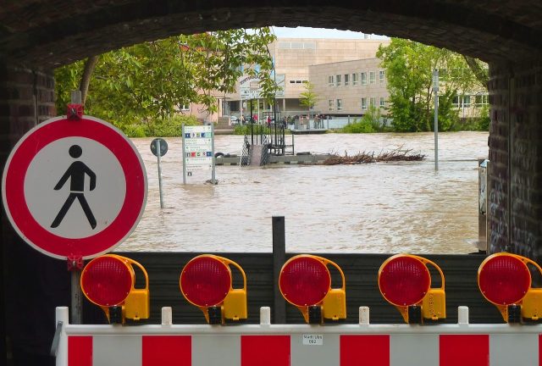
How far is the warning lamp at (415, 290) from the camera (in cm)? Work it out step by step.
Opposite edges: (407, 254), (407, 323)
True size ≈ 24.2 cm
Apparent size = 323 - 254 = 69 px
Focal length ≈ 1020 px
Depth = focal length · true size / apparent size = 1020 · 24.2 / 69 = 357.7 cm
